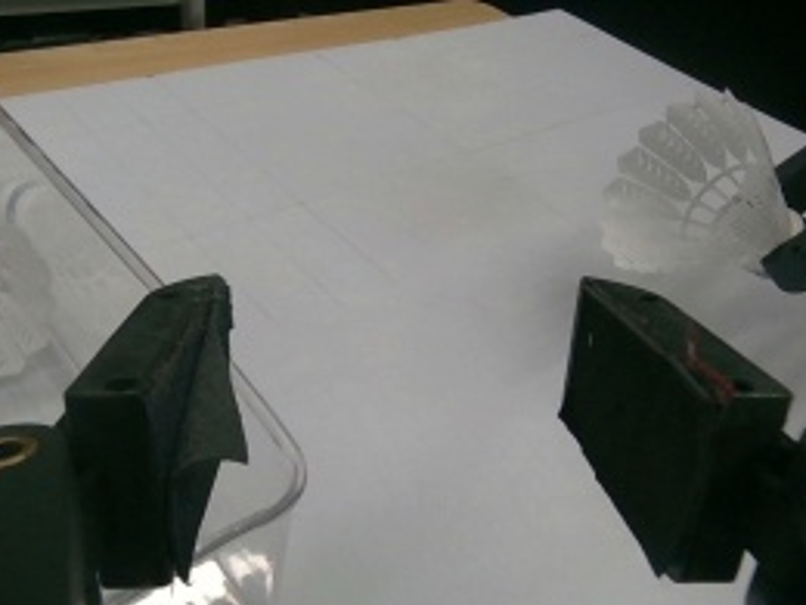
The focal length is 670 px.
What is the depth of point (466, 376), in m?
0.262
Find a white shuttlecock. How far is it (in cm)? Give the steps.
Position in the image: (695, 212)
Edge pixels: (696, 97), (701, 265)
Apparent span = √((701 - 696)² + (265 - 97)²) = 168 px
Real span ≈ 6.1 cm
Distance from the camera = focal length · real span / apparent span = 670 · 6.1 / 168 = 24.3 cm
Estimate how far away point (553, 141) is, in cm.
42.6
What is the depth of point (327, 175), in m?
0.351
